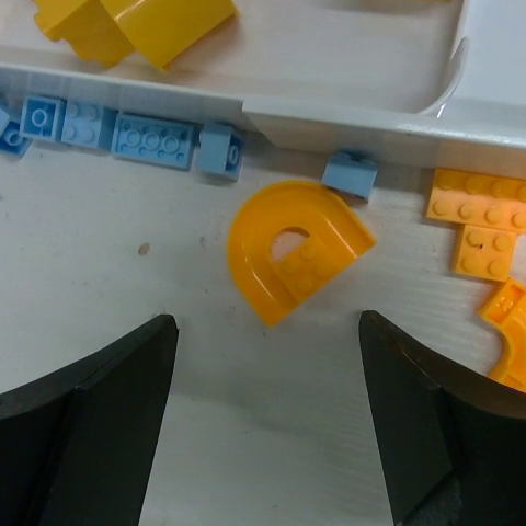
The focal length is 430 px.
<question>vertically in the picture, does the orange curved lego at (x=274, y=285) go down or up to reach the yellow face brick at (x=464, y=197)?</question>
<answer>up</answer>
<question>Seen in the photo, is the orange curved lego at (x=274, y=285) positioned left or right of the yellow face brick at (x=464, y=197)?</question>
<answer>left</answer>
